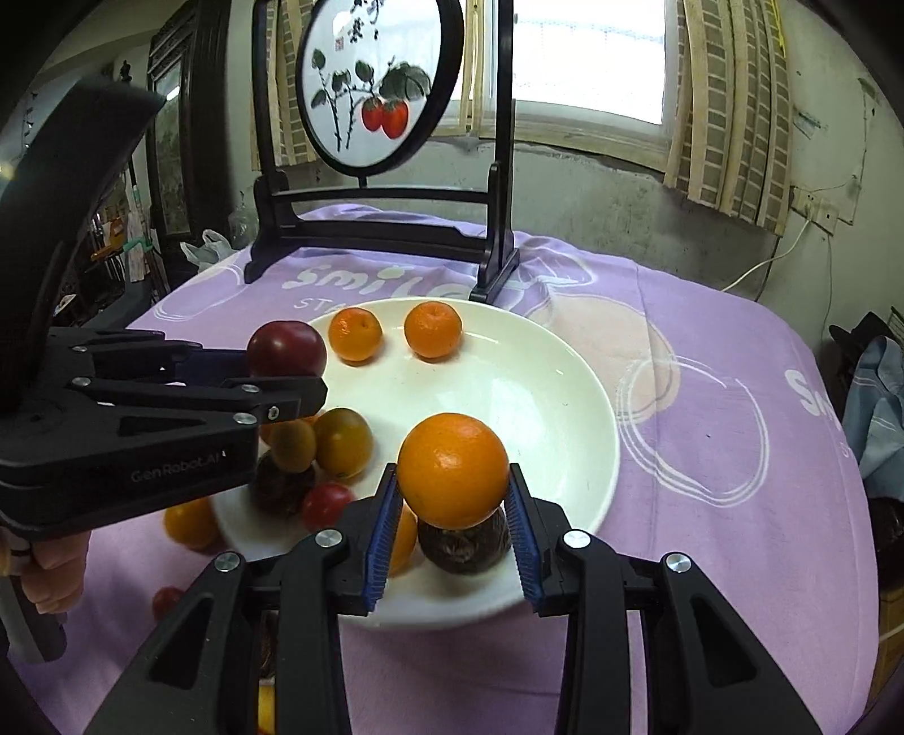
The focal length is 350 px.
With the camera held level facing south, which way from centre lies the red tomato at pixel (281, 348), west or east?
east
If the orange fruit at pixel (431, 325) is tapped gently on its left side as the camera sees it, so it shifts a bit, are the red tomato at pixel (281, 348) and the orange fruit at pixel (431, 325) closer together or further apart afterwards?
further apart
